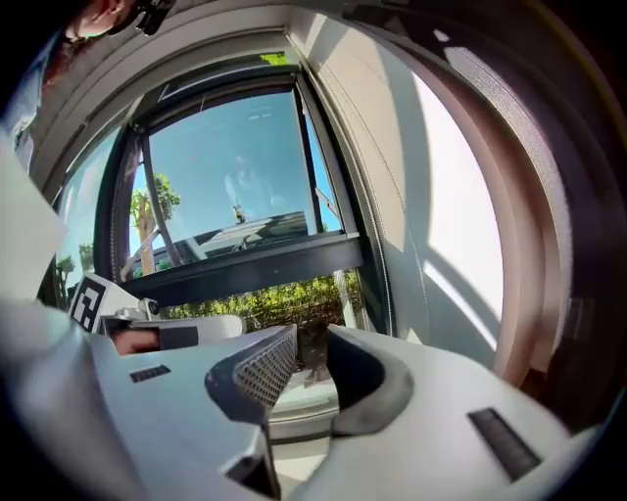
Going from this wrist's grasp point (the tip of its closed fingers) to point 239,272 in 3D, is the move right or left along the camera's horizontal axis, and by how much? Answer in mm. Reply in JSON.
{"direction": "left", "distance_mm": 175}

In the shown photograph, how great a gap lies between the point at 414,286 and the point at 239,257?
393mm

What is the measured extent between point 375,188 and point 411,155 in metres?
0.126

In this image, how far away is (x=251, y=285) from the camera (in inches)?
13.62

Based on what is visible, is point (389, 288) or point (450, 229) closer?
point (450, 229)

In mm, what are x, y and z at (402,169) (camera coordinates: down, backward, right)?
(-145, -223, 159)

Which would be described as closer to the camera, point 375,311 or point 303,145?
point 375,311

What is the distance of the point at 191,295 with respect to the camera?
323 mm

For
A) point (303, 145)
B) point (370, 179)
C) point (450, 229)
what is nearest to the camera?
point (450, 229)

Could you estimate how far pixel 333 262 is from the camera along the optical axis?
370 mm

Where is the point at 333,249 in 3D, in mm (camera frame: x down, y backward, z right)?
(-4, -372, 51)

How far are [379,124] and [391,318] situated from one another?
1.451 feet

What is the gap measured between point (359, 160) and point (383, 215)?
0.163 metres

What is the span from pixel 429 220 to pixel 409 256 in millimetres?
87

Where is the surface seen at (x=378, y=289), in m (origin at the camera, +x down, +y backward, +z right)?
(0.095, -0.340, 0.159)

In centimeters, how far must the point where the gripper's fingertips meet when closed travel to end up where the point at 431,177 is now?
25.0

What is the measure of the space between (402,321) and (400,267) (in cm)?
13.8

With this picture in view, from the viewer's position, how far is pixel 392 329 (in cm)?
32.9

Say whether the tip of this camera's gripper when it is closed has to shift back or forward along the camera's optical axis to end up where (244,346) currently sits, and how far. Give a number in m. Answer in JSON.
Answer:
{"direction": "back", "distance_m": 0.048}

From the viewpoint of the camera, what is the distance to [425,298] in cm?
22.9

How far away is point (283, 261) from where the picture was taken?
352mm

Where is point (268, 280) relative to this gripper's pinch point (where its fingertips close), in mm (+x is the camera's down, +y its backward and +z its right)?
(20, -244, -102)

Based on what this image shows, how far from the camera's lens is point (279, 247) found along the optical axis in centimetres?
35.0

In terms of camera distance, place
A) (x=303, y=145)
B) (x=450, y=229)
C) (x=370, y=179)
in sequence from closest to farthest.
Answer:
(x=450, y=229)
(x=370, y=179)
(x=303, y=145)

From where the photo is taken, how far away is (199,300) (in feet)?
1.077

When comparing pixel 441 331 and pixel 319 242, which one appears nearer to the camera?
pixel 441 331

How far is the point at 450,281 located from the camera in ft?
0.572
